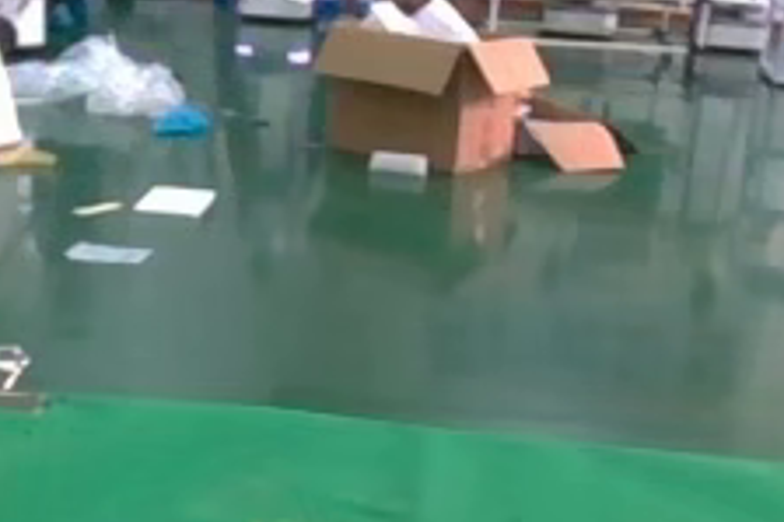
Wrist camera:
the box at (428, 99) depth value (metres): 4.0
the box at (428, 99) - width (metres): 0.3
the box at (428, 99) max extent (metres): 0.6
